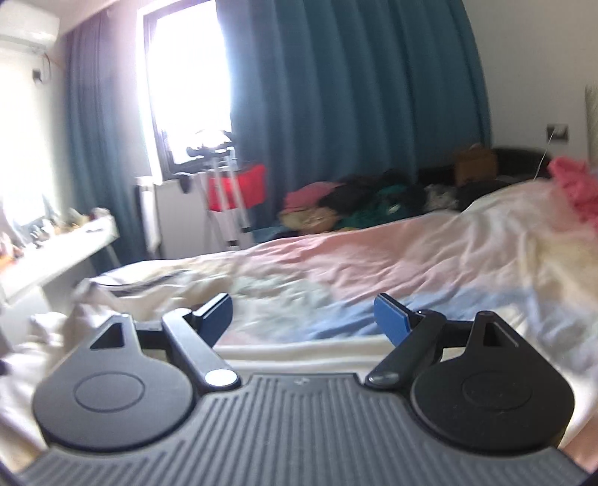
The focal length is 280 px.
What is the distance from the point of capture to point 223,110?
171.5 centimetres

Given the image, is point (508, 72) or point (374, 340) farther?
point (508, 72)

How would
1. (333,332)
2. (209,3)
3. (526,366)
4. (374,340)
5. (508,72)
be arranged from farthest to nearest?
(209,3) > (508,72) > (333,332) > (374,340) > (526,366)

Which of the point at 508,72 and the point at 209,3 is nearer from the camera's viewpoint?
the point at 508,72

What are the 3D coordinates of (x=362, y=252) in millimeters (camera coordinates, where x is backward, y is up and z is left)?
(-613, -42, -130)

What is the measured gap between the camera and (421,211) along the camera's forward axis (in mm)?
1253

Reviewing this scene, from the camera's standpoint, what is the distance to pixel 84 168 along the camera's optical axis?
156.5 cm

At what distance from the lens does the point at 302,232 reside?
136.6 centimetres

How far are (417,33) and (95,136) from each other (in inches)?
95.06

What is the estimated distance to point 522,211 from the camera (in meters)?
0.578

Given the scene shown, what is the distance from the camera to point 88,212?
5.427ft

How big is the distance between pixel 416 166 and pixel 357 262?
1328mm

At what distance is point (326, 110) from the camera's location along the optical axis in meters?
1.595

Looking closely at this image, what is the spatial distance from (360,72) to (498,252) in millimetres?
1464

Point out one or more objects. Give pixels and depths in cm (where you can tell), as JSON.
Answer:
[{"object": "pink garment", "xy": [576, 183]}, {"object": "pastel bedcover", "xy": [392, 269], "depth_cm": 55.2}]

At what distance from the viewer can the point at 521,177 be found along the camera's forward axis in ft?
3.626

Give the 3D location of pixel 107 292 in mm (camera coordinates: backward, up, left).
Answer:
(-390, -104, 344)

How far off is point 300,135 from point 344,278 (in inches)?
50.83
